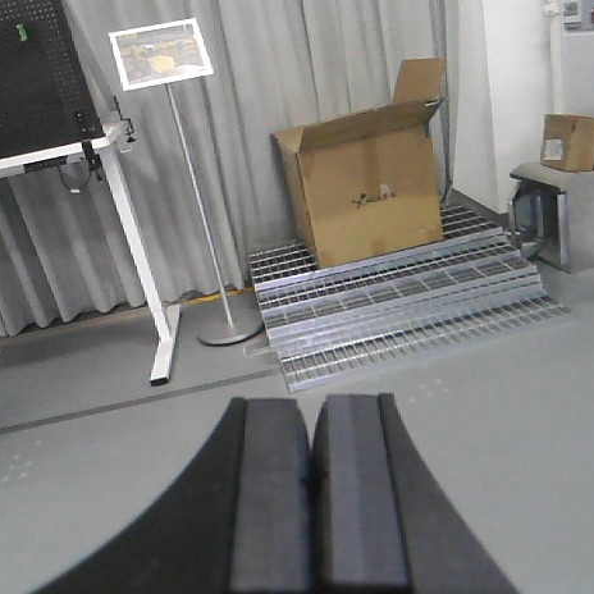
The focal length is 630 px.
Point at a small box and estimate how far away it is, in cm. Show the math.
Pixel: (571, 144)
Edge pixels: (568, 171), (573, 116)
Apparent size = √((573 − 568)² + (171 − 116)²) = 55 px
Actual size ≈ 19.5 cm
Distance from the camera = focal length × actual size ÷ apparent size = 630 × 19.5 ÷ 55 = 223.4 cm
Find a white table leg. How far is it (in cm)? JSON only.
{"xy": [167, 320], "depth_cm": 241.0}
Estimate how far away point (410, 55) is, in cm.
264.7
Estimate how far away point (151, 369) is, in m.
2.270
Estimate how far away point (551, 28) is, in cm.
250.5
